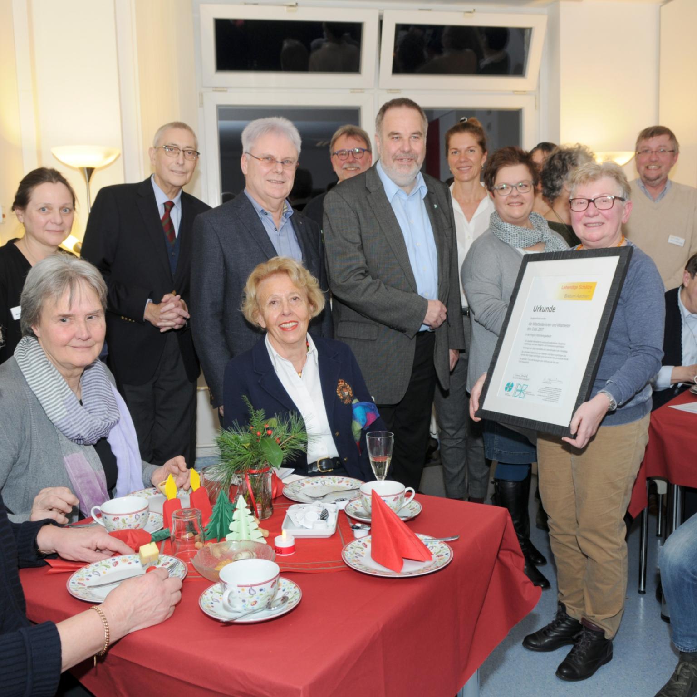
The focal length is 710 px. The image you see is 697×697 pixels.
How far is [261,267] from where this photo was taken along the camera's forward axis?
8.47ft

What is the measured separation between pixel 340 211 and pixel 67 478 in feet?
5.58

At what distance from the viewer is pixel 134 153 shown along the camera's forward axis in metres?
4.75

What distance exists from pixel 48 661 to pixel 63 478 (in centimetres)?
81

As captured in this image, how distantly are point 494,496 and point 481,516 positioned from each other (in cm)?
178

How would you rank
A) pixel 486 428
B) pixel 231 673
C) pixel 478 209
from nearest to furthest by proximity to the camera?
pixel 231 673 < pixel 486 428 < pixel 478 209

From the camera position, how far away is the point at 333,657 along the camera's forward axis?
1152 millimetres

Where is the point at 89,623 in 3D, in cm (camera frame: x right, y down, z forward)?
(-46, 49, 126)

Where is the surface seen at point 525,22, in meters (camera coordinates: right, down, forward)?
(1.54, -2.83, 6.16)

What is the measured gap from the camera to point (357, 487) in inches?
76.3

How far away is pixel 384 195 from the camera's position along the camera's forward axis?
319 cm

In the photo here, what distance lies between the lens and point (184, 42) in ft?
17.6

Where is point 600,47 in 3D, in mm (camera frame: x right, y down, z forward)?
(2208, -2638, 6211)

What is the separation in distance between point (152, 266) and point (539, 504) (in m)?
2.44

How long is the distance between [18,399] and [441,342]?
1.94m

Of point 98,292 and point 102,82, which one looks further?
point 102,82

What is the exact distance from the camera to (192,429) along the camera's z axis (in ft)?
12.6

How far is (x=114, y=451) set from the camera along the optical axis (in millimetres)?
2213

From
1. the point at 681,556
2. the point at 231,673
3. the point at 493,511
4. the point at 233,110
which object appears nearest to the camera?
the point at 231,673

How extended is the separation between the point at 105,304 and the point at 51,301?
17 cm

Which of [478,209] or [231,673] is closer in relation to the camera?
[231,673]

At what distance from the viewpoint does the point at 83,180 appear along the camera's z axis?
4730mm
